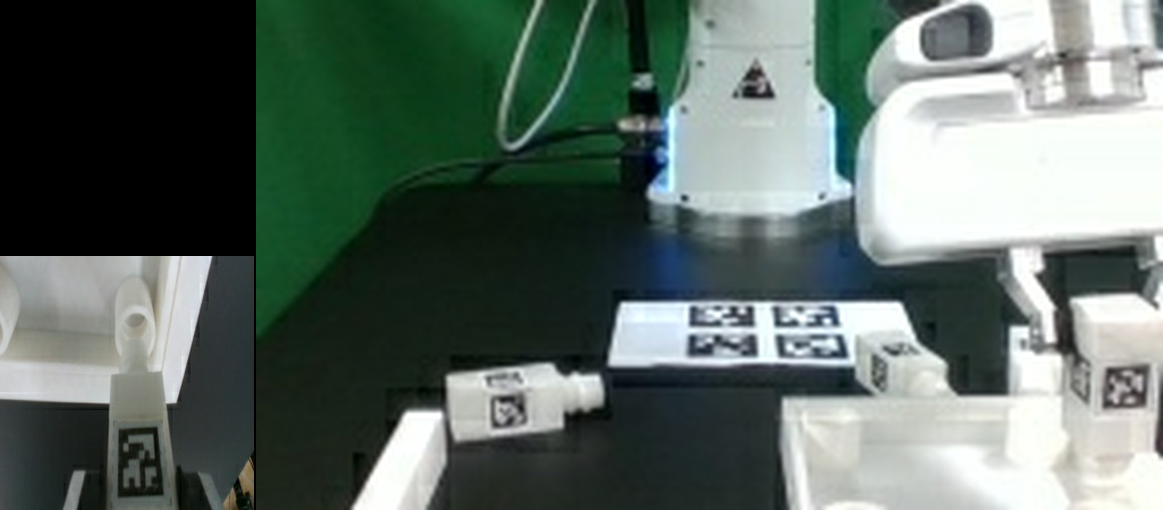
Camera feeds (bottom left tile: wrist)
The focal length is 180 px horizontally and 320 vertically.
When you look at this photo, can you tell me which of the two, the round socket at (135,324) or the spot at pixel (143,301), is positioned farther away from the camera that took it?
I think the round socket at (135,324).
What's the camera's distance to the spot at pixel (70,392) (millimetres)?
Roughly 165 mm.
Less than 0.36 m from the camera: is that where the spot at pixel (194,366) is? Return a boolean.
true
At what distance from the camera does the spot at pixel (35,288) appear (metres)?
Depth: 0.151 m.
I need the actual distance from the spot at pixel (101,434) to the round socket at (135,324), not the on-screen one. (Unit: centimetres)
It comes to 11.2 cm.
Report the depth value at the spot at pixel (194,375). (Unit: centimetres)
It's about 20.6 cm away.
